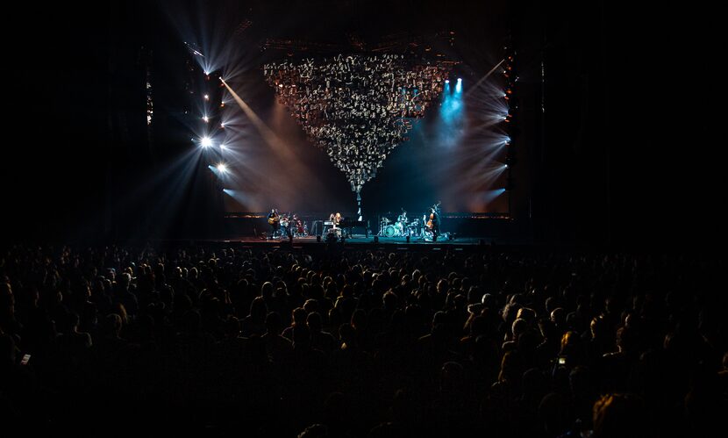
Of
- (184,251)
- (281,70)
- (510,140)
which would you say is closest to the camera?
(184,251)

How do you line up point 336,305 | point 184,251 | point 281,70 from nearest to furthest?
1. point 336,305
2. point 184,251
3. point 281,70

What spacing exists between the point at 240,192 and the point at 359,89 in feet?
30.3

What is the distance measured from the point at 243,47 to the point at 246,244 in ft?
34.0

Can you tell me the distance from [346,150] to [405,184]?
4.11 m

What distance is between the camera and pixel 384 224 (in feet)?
90.4

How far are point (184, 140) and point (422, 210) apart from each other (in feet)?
41.1

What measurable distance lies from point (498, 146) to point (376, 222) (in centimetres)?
735

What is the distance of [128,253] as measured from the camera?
578 inches

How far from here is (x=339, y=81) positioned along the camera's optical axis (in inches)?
990

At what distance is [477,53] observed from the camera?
24688 mm

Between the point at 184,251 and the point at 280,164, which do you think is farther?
the point at 280,164

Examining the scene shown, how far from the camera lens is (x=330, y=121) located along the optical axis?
86.1 feet

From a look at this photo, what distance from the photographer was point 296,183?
29.5 metres

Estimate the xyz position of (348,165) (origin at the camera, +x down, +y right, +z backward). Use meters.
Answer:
(-2.75, -0.79, -27.22)

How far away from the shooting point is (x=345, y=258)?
13.5m

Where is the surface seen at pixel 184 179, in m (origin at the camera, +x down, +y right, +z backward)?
(-1.82, -8.27, -24.44)

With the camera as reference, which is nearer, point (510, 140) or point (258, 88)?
point (510, 140)

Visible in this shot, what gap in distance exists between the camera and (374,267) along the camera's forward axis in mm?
12266

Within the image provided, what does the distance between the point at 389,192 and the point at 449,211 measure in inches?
137

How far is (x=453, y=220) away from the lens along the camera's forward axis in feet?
87.6

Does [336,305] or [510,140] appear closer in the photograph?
[336,305]

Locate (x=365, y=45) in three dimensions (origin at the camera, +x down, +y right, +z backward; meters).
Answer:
(-7.97, 0.06, -24.30)
